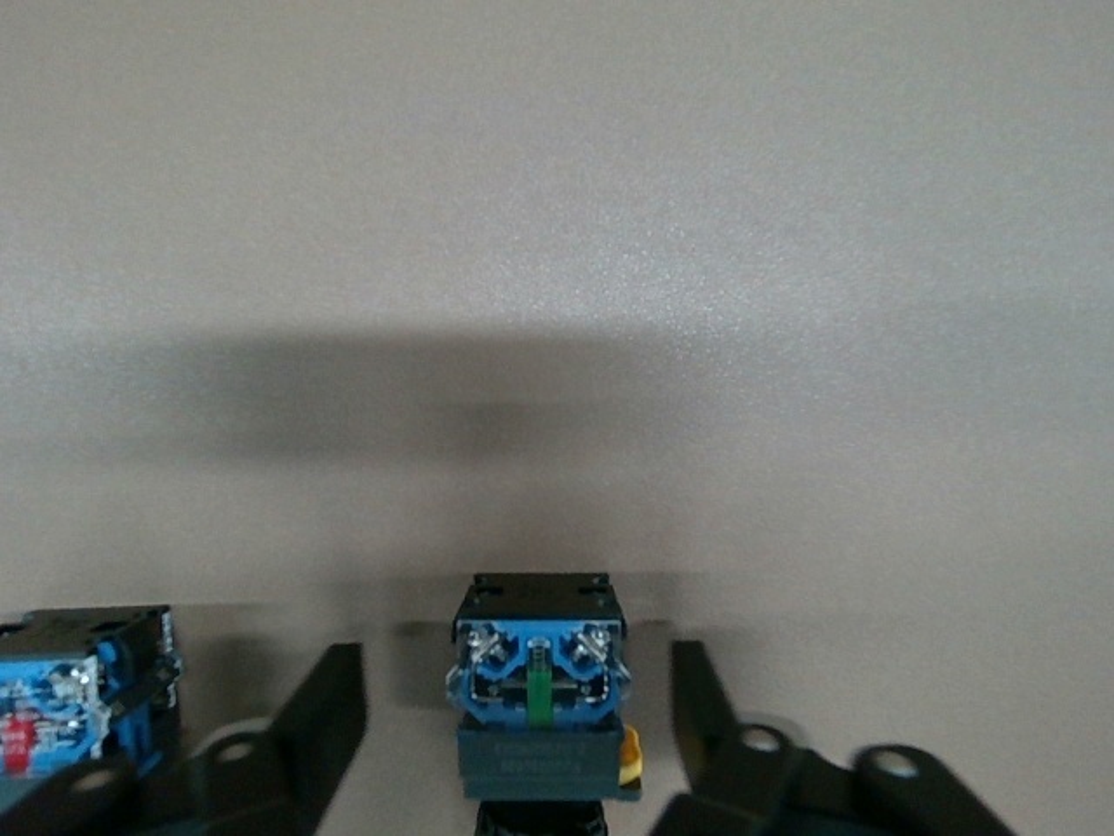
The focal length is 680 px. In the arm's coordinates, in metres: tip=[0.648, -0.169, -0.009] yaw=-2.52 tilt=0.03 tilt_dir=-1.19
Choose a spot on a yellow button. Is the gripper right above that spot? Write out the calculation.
Yellow button: pixel (630, 756)
Where the gripper would land: (516, 666)
Gap right in the image: about 0.025 m
Gap up in the image: about -0.008 m
Image right, in the arm's axes = (cos(yaw), sin(yaw)) = (cos(-2.52), sin(-2.52)) = (-0.813, -0.582)
Image up, in the arm's axes = (-sin(yaw), cos(yaw)) = (0.582, -0.813)
Move = gap right * image right + gap up * image up = 0.025 * (-0.813, -0.582) + (-0.008) * (0.582, -0.813) = (-0.025, -0.008) m
New position = tip + move = (0.648, -0.169) + (-0.025, -0.008) = (0.623, -0.177) m
Distance to move = sqrt((-0.025)^2 + (-0.008)^2) = 0.026 m
Lined up (within 0.02 m)? 0.026 >= 0.02, so no
